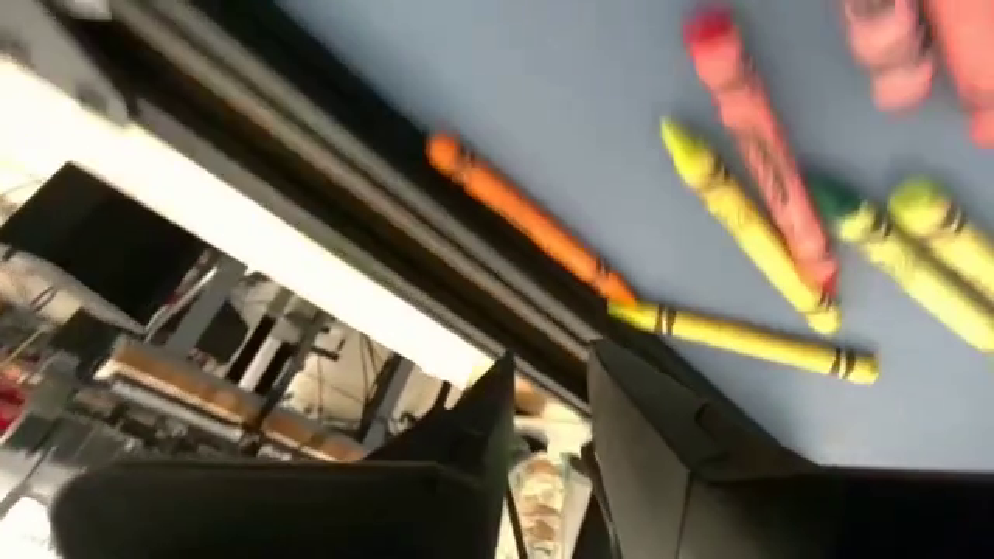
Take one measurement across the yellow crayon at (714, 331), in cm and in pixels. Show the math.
True span ~ 9.4 cm
Endpoints: (609, 305), (878, 373)
Apparent span = sqrt((878 - 609)**2 + (373 - 305)**2) = 277 px
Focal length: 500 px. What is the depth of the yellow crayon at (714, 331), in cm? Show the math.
Depth = focal length * true span / apparent span = 500 * 9.4 / 277 = 17.0 cm
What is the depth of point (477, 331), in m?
0.22
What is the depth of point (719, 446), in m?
0.06
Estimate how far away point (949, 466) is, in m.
0.22
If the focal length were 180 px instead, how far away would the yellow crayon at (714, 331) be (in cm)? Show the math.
Depth = focal length * true span / apparent span = 180 * 9.4 / 277 = 6.1 cm
